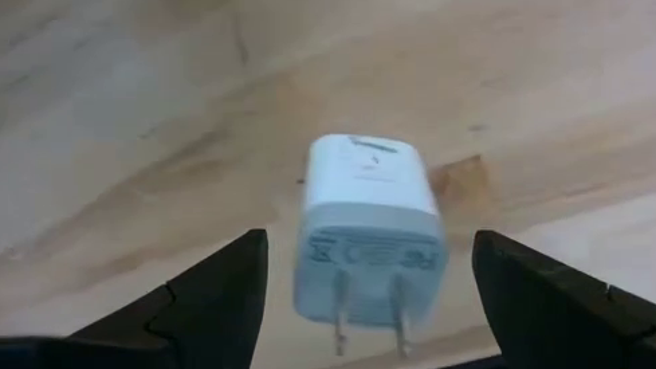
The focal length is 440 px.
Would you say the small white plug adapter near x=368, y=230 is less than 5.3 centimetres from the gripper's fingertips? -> Yep.
